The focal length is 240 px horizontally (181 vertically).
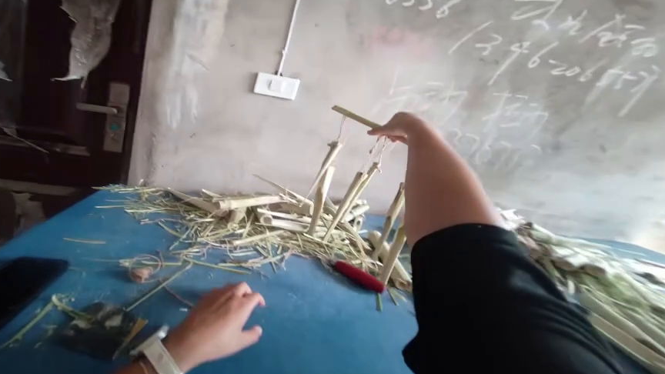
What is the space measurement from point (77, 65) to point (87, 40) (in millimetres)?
107

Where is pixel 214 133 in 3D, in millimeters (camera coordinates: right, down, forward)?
(-337, -203, 622)

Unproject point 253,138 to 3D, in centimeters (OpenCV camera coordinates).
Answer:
(-23.5, -19.1, 67.7)

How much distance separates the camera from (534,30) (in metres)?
0.768

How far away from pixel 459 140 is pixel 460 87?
23.1cm

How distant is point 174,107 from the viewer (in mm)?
540

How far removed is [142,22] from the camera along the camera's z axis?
522mm

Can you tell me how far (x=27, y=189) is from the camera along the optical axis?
0.627m

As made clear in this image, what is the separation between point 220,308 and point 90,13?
0.974 meters

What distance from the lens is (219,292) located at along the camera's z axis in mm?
323

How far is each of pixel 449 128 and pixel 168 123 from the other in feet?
2.902

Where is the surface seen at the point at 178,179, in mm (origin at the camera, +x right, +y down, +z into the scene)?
(-476, -24, 667)

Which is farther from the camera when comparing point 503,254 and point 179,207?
point 179,207

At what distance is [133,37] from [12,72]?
42.5 cm

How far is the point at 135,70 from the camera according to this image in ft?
1.903

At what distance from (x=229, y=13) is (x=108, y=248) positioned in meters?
0.744

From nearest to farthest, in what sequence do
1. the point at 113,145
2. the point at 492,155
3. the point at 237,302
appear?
the point at 237,302
the point at 113,145
the point at 492,155

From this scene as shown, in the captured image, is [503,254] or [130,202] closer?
[503,254]

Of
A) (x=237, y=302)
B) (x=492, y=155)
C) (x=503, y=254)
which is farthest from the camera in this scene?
(x=492, y=155)

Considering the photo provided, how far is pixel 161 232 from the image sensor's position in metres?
0.457

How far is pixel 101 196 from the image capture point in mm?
502

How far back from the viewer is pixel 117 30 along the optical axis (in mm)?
489
